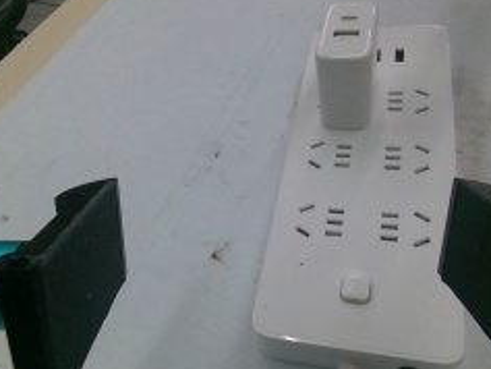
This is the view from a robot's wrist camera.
**Question:** To blur out the white power strip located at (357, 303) for privacy, which half of the image should I blur, left or right? Format: JSON
**Answer:** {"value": "right"}

**Question:** To push the white plug adapter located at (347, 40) off the farther of the photo's left and right edges, which side of it do I poke, right or left? Format: JSON
**Answer:** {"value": "right"}

